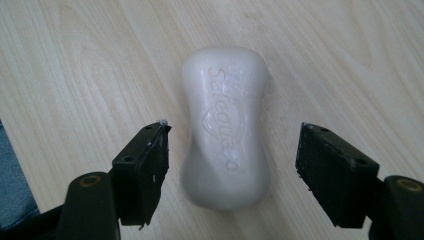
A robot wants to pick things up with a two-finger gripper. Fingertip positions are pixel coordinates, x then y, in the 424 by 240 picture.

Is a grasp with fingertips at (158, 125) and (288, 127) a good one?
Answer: Yes

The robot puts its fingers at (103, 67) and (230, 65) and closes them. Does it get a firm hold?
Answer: No

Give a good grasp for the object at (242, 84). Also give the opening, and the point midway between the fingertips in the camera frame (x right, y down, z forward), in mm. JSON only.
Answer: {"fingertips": [[174, 127], [273, 127]], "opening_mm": 63, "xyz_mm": [8, 4, 138]}

